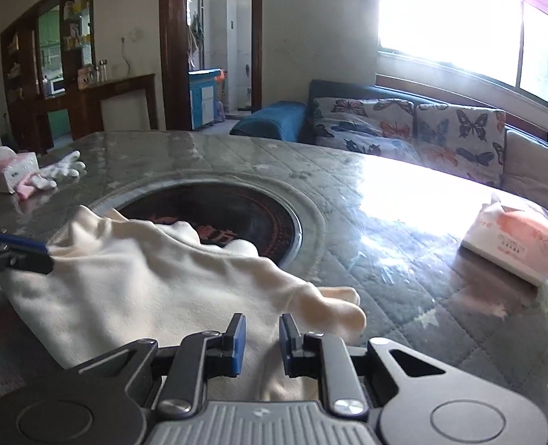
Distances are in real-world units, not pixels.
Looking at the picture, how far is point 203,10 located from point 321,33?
2.59 metres

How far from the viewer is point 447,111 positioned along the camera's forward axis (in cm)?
145.1

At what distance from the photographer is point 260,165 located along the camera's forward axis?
18.20 inches

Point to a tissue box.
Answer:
[9, 169]

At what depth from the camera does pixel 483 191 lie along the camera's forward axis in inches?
17.49

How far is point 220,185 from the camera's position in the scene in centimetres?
40.1

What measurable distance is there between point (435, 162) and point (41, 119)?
3828mm

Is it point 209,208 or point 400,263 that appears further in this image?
point 209,208

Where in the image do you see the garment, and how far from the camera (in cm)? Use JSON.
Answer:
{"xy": [337, 308], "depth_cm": 16.3}

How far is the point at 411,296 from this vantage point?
22.6 centimetres

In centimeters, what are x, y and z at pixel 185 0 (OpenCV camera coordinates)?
(-70.5, -189.9, 188.4)

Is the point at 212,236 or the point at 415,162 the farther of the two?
the point at 415,162

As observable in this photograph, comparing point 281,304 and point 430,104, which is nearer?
point 281,304

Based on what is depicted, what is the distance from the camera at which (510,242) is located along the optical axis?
0.804 ft

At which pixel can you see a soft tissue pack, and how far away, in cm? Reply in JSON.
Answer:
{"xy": [511, 244], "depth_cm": 24.4}

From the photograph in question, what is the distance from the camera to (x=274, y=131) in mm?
1259

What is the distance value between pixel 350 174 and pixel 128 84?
2.18 meters

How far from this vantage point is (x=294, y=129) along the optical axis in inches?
59.09

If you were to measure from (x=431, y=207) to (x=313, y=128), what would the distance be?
1388 millimetres

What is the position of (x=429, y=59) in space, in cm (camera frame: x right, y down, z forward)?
(131.9, -140.8, 197.1)
